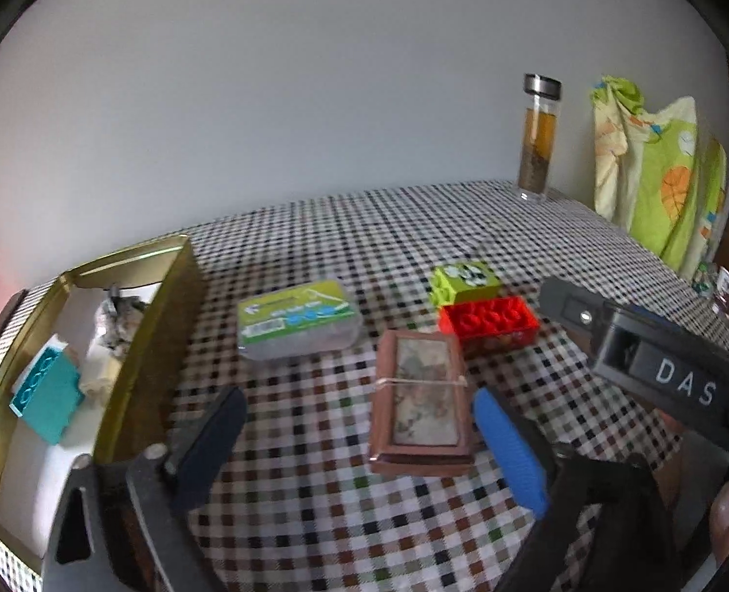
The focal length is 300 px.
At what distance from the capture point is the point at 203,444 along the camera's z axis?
0.068 m

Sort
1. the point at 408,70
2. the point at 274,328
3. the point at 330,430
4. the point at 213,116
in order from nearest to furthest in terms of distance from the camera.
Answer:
the point at 330,430 < the point at 274,328 < the point at 213,116 < the point at 408,70

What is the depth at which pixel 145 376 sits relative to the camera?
5.11 inches

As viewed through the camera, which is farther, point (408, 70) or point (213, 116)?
point (408, 70)

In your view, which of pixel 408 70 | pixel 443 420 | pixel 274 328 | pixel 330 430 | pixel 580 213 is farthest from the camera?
pixel 580 213

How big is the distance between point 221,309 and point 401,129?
0.351 m

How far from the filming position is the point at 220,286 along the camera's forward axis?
25.1 centimetres

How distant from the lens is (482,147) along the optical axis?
438mm

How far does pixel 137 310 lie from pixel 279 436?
0.452ft

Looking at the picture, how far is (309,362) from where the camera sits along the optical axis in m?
0.183

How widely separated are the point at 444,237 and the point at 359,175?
0.185 m

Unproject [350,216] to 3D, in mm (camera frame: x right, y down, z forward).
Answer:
(-17, -97, 356)

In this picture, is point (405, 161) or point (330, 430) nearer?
point (330, 430)

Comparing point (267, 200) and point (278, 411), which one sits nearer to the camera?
point (278, 411)

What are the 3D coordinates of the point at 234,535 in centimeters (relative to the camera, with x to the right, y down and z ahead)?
(-6.1, 11.2, 9.6)

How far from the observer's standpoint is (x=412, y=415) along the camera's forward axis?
114 millimetres

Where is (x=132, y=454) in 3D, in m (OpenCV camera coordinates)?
(-0.115, 0.078, 0.098)

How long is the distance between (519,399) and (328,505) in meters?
0.122

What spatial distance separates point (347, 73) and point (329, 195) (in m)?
0.185

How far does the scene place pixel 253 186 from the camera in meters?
0.385

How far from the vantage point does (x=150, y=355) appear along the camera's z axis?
0.141m

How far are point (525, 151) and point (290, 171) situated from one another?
14.52 inches

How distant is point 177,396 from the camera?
0.520 ft
